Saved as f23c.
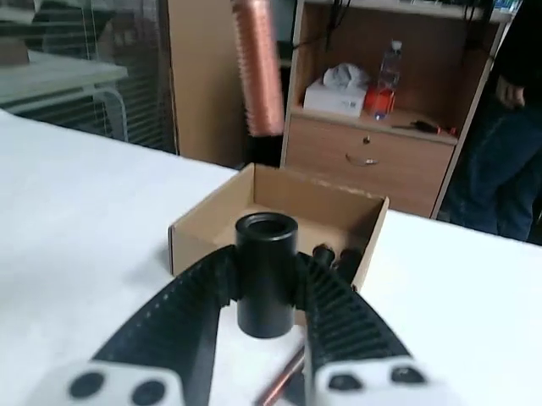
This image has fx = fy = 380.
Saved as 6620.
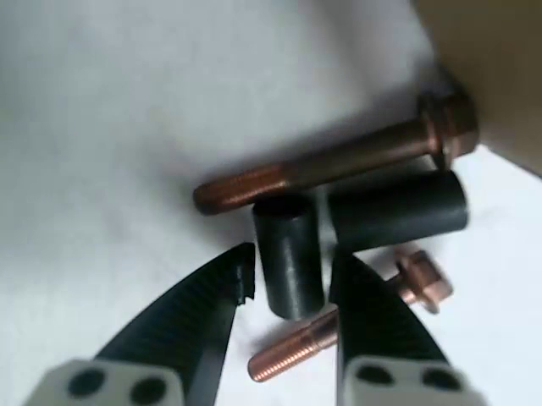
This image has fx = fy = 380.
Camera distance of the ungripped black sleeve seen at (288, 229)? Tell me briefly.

About 10.3 cm from the camera.

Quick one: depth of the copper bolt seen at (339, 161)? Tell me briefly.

I'd estimate 10.2 cm.

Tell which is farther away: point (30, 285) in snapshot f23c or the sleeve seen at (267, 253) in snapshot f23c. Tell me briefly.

Point (30, 285) in snapshot f23c, it's more distant.

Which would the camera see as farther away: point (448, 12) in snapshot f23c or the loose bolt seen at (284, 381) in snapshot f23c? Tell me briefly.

Probably point (448, 12) in snapshot f23c.

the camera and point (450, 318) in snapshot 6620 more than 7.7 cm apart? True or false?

True

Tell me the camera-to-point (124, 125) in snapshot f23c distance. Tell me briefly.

It's about 114.5 cm away.

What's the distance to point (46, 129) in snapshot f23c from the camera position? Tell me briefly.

Its depth is about 57.8 cm.

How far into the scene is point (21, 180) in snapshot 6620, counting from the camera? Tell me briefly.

It's roughly 11.3 cm from the lens.

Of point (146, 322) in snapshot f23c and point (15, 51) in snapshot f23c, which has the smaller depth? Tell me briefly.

The nearer one is point (146, 322) in snapshot f23c.

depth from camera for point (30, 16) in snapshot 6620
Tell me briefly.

9.5 cm or so.

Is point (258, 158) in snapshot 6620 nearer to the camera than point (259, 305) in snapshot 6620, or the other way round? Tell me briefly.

Point (258, 158) in snapshot 6620 is nearer.

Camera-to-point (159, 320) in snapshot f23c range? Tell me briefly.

That's 9.6 cm.

